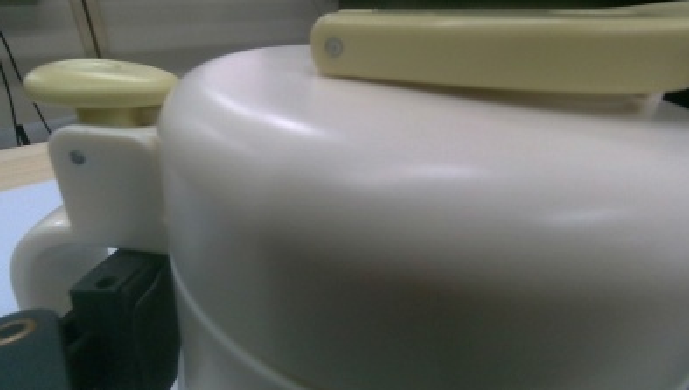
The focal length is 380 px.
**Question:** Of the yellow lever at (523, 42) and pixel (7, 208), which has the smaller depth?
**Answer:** The yellow lever at (523, 42).

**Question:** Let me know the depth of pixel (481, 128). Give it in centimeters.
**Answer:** 5.4 cm.

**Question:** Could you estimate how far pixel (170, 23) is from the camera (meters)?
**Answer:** 1.209 m.

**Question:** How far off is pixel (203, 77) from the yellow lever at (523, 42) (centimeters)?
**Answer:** 5.2 cm.

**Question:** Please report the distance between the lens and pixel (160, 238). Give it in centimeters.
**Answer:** 7.5 cm.

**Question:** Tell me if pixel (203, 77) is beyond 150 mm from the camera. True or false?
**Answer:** False.

